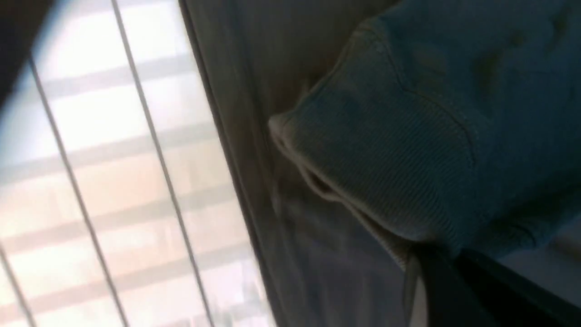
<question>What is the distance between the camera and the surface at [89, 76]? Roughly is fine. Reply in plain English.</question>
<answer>Looks like 21 cm.</answer>
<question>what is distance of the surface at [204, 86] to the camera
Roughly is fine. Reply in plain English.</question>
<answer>Approximately 21 cm.</answer>
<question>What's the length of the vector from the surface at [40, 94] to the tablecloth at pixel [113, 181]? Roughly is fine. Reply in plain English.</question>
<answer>Roughly 6 cm in a straight line.</answer>
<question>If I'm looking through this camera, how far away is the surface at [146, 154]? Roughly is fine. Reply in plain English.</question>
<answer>Depth: 22 cm.</answer>
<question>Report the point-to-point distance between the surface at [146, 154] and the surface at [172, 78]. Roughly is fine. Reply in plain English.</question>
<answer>I get 4 cm.</answer>
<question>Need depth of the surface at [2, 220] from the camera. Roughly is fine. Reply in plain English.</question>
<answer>22 cm from the camera.</answer>
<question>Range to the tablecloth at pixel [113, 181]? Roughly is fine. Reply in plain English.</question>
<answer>I'd say 22 cm.</answer>
